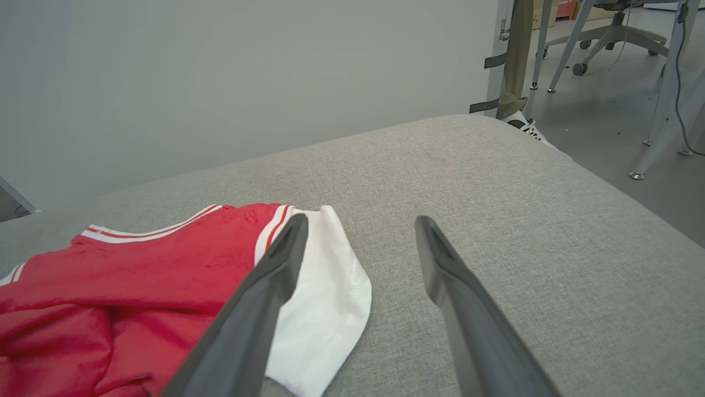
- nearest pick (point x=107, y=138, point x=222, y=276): Point x=222, y=276.
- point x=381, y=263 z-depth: 8in.
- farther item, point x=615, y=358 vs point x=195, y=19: Point x=195, y=19.
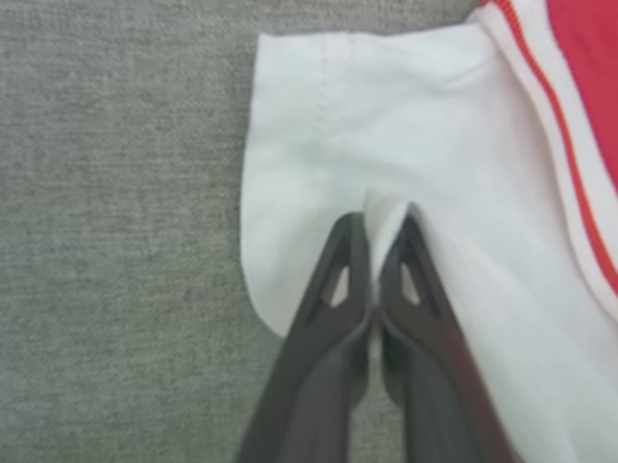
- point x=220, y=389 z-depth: 5in.
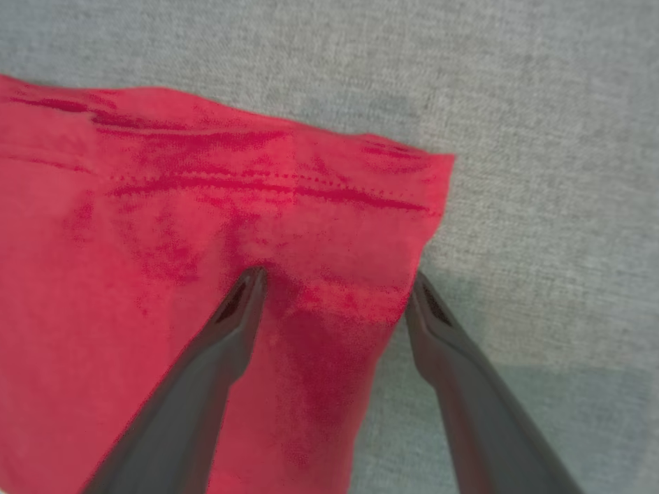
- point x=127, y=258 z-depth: 4in.
